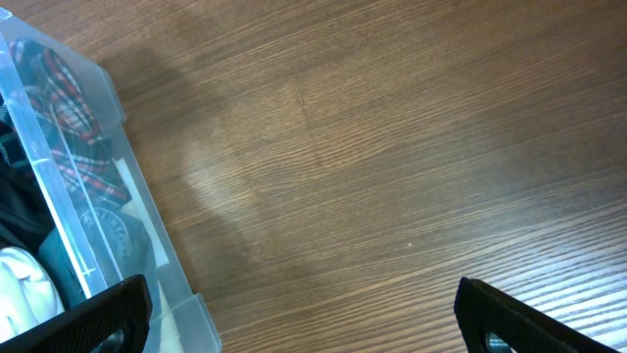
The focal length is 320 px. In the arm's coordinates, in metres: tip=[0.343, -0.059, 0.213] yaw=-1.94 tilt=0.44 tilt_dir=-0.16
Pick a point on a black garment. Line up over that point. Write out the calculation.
Black garment: at (26, 225)
Going straight down, the gripper lands at: (333, 211)
Error right in the image ≈ -0.226 m
Error up in the image ≈ -0.004 m
Image right, in the arm's axes = (cos(yaw), sin(yaw)) = (cos(-1.94), sin(-1.94)) = (-0.361, -0.933)
Image up, in the arm's axes = (-sin(yaw), cos(yaw)) = (0.933, -0.361)
Move = error right × image right + error up × image up = -0.226 × (-0.361, -0.933) + (-0.004) × (0.933, -0.361) = (0.078, 0.212) m
New position = tip + move = (0.343, -0.059) + (0.078, 0.212) = (0.421, 0.153) m
Length of the move = √(0.078² + 0.212²) = 0.226 m
Lined up before moving (within 0.02 m)? 0.226 ≥ 0.02, so no
